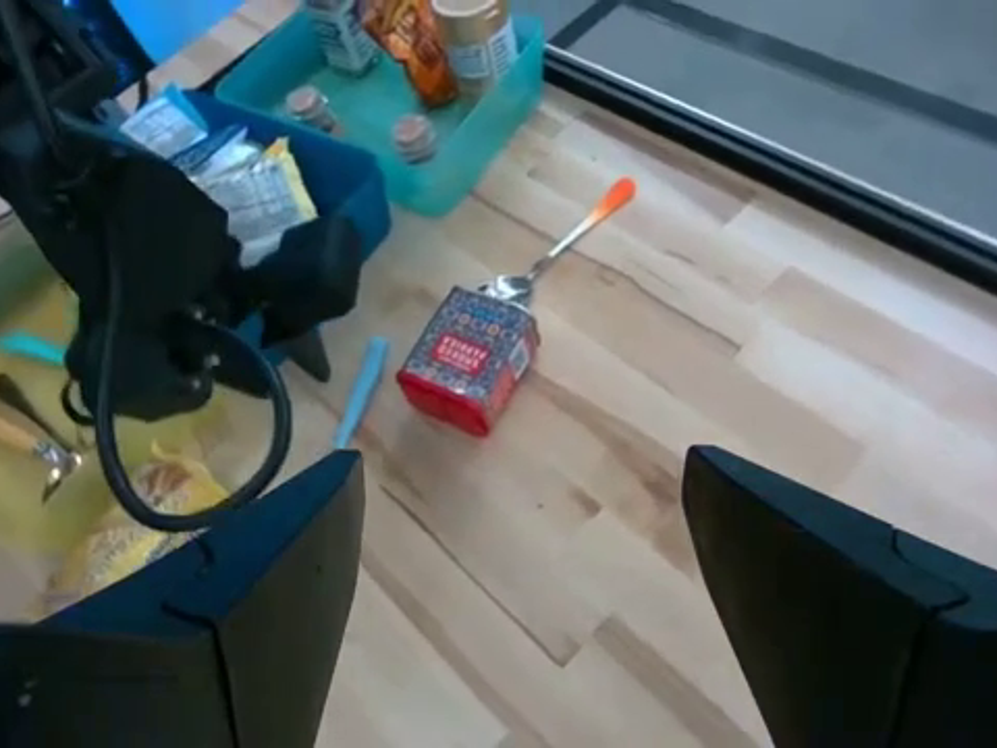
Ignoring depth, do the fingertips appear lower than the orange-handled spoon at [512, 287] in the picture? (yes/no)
Yes.

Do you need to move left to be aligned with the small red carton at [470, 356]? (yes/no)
yes

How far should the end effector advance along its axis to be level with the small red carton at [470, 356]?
Still 0.321 m.

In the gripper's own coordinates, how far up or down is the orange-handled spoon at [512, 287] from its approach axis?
Shift 0.065 m down.

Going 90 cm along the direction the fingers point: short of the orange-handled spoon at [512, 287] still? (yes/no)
no

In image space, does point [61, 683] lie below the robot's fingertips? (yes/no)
Yes.

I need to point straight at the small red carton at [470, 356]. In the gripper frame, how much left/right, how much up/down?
Go 0.014 m left and 0.092 m down.

